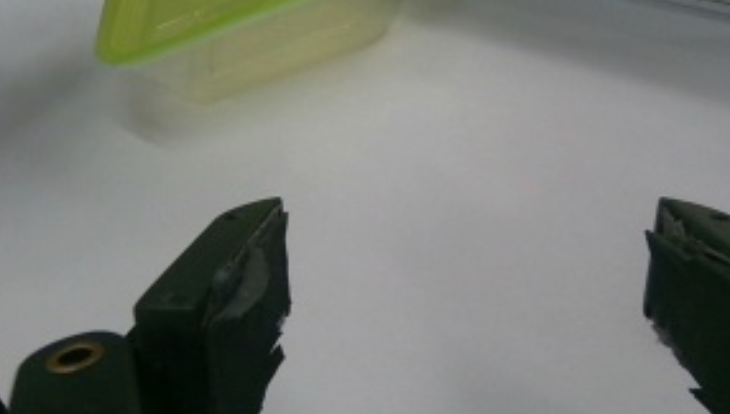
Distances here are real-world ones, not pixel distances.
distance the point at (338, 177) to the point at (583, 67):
12 cm
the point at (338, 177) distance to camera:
25 cm
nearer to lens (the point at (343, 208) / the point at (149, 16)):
the point at (343, 208)
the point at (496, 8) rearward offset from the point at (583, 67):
4 cm
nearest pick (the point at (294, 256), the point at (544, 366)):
the point at (544, 366)
